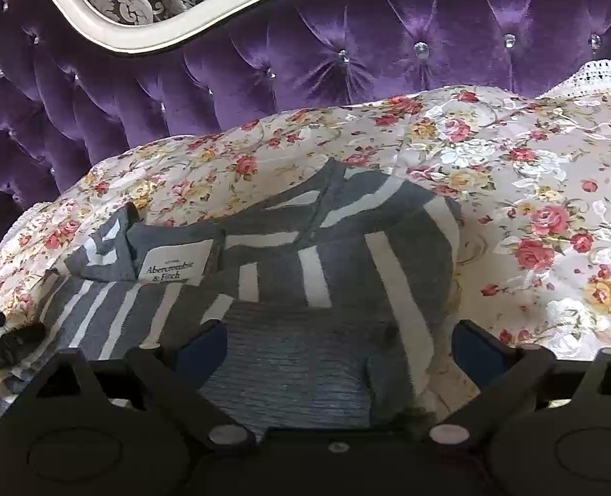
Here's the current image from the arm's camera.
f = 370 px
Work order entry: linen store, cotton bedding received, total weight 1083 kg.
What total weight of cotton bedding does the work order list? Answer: 1083 kg
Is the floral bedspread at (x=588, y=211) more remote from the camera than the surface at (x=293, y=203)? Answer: No
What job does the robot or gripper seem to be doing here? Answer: It seems to be handling or folding a piece of clothing on a bed.
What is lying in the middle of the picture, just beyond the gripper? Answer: A grey and white striped garment
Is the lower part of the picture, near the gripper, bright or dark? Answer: Dark
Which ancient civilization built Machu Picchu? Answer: The Inca
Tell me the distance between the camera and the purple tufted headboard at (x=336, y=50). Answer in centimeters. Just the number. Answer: 37.3
